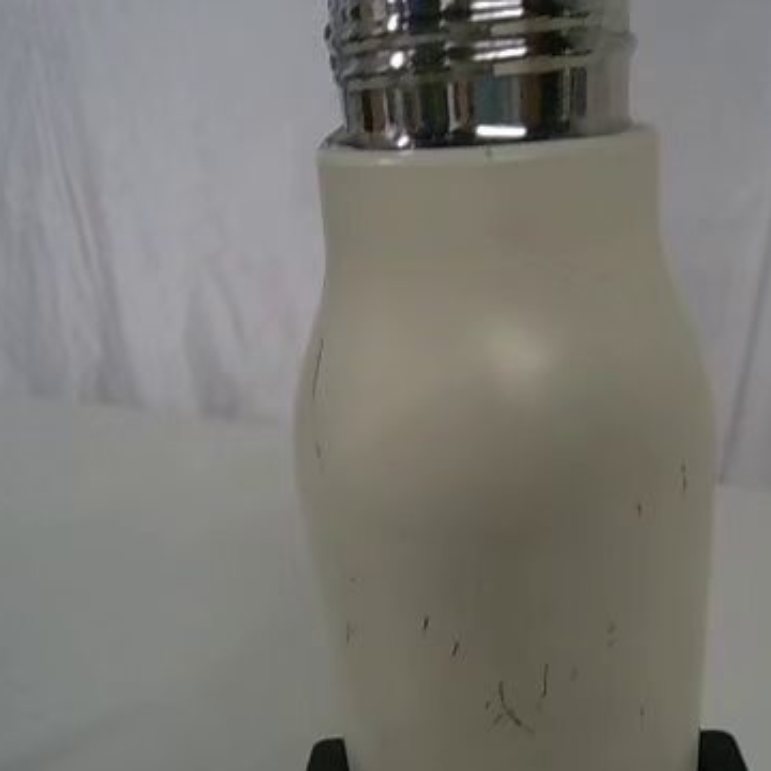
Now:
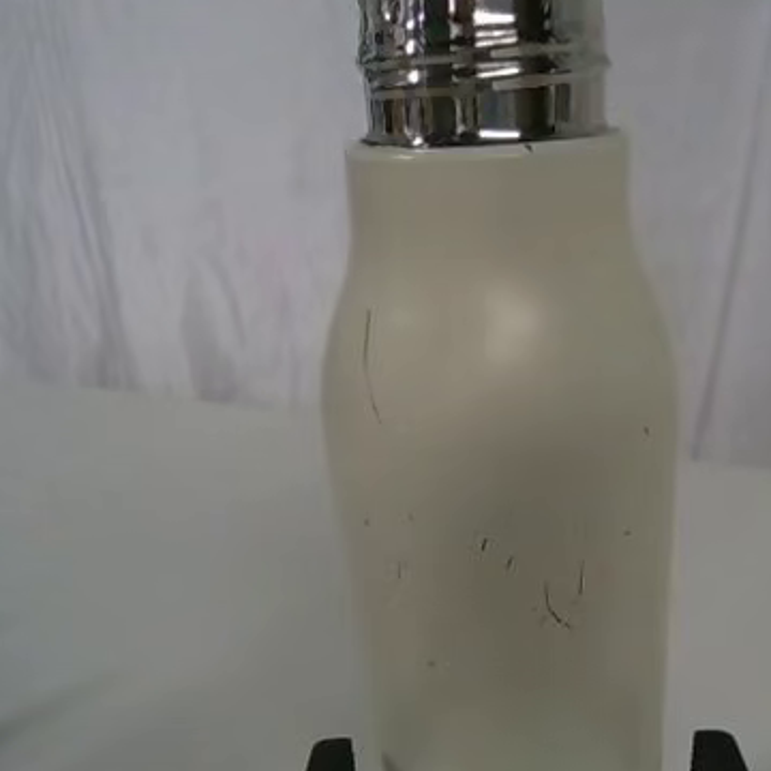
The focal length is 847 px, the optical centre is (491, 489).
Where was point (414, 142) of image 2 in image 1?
[398, 142]
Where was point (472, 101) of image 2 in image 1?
[468, 90]
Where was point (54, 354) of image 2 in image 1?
[54, 367]
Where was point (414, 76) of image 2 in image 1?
[397, 59]
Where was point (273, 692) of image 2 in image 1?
[263, 748]
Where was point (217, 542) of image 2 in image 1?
[211, 574]
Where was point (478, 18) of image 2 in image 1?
out of view
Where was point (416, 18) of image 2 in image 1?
out of view
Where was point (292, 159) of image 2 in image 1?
[295, 166]
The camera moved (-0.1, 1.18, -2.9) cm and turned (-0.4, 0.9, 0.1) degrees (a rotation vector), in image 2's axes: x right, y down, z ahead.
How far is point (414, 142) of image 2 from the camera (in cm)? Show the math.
Same point in image 1: (398, 142)
Lens distortion: small
With the camera's turn undone = (398, 142) rotated by (0.4, -0.9, -0.1) degrees = (384, 135)
Shift in x = 384 - 414 = -30 px
Pixels from centre = 384 - 491 = -107 px
Depth = (focal length * move right - pixels from centre * move ahead) / shift = (847 * (-0.1) - (-107) * (-2.9)) / (-30) = (-84.7 - 310.3) / (-30) = -395 / (-30) = 13.2 cm
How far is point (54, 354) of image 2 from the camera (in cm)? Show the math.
Same point in image 1: (54, 367)
Lens distortion: small
With the camera's turn undone = (54, 367) rotated by (0.4, -0.9, -0.1) degrees = (36, 361)
Shift in x = 36 - 54 = -18 px
Pixels from centre = 36 - 491 = -455 px
Depth = (focal length * move right - pixels from centre * move ahead) / shift = (847 * (-0.1) - (-455) * (-2.9)) / (-18) = (-84.7 - 1319.5) / (-18) = -1404.2 / (-18) = 78.0 cm
